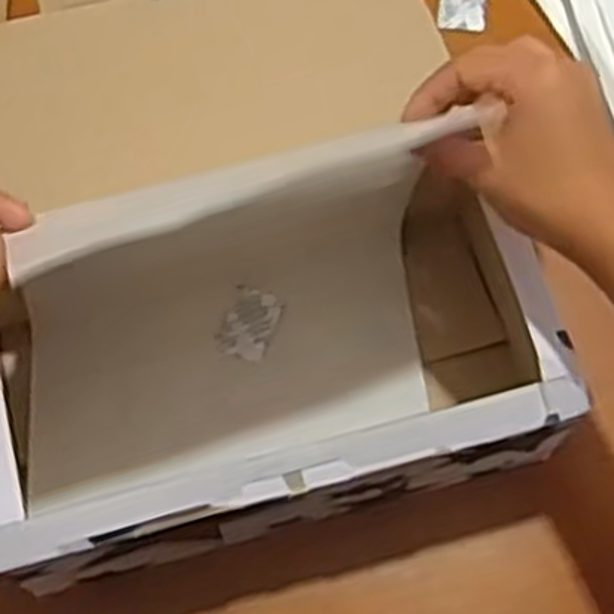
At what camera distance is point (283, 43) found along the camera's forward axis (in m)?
0.610

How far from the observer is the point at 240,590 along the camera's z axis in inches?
22.91

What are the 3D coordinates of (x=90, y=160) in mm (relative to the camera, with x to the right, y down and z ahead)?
(-124, -84, 611)

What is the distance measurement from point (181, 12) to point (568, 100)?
9.83 inches

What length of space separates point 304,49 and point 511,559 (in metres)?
0.294

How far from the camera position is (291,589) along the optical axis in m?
0.587

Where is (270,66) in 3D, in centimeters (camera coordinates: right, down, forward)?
(-2.1, -13.8, 61.2)

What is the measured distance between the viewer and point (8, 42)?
594 mm

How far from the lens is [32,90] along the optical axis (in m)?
0.600

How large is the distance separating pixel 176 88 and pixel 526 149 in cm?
23.2

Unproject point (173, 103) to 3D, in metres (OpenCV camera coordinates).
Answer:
(-0.077, -0.118, 0.616)

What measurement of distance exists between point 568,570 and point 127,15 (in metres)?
0.381

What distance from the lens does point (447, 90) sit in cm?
49.3

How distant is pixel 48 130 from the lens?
1.985 feet

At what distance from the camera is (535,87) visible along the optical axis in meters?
0.460

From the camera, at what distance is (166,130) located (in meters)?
0.617
